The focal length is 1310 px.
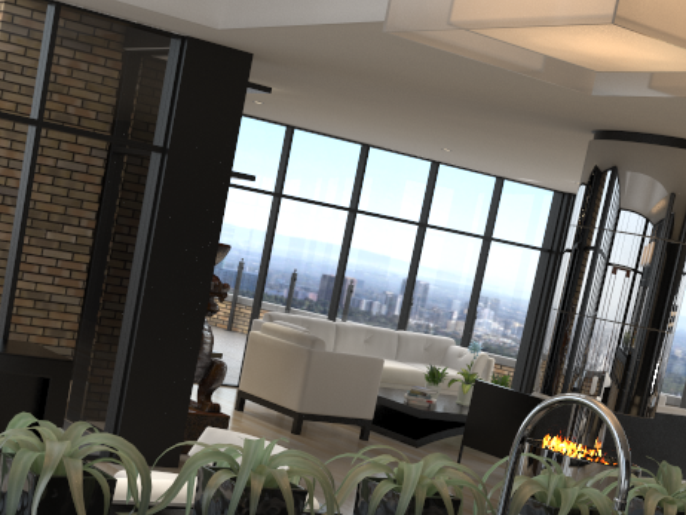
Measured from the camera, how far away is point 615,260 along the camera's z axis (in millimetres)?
9015

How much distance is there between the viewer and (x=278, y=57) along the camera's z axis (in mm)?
8531

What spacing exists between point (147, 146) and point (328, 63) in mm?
1236

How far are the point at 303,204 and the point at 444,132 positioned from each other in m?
2.78

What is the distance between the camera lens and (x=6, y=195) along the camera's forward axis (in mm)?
7807

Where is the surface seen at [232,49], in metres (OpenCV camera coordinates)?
(-0.71, -1.30, 8.49)

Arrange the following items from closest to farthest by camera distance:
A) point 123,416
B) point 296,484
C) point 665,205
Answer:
point 296,484 < point 123,416 < point 665,205

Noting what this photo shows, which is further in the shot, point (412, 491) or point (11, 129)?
point (11, 129)

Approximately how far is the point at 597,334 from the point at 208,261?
2676mm

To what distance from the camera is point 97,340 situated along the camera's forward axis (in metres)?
8.27

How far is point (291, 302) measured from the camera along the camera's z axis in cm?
1396

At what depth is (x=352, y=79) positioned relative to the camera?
8979 millimetres

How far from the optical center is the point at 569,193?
52.3 ft

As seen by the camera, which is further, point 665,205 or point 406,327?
point 406,327

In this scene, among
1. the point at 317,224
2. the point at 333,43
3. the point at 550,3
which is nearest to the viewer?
the point at 550,3

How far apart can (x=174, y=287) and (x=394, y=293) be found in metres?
6.54

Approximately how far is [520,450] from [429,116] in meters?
8.18

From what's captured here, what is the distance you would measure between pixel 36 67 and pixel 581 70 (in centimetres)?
565

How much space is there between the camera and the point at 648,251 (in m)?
8.94

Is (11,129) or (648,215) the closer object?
(11,129)

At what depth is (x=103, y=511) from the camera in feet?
6.91

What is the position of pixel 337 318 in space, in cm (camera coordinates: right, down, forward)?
(-6, 67, 1434)

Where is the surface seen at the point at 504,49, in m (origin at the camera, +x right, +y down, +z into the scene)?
(0.30, -0.39, 2.59)
